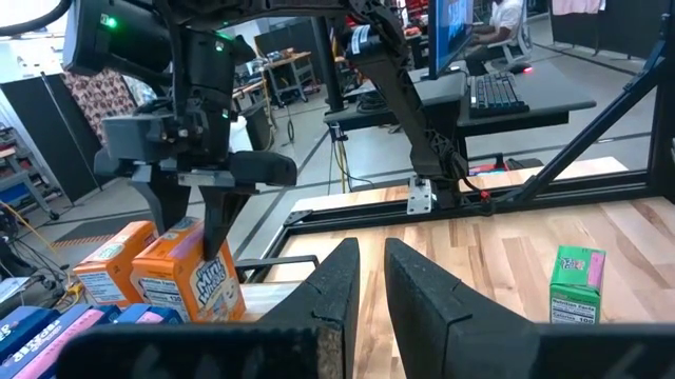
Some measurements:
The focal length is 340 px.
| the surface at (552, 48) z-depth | 541.0 cm |
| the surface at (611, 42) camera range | 440.6 cm |
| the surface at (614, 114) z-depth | 54.8 cm |
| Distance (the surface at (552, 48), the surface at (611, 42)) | 107.1 cm |
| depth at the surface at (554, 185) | 67.0 cm |
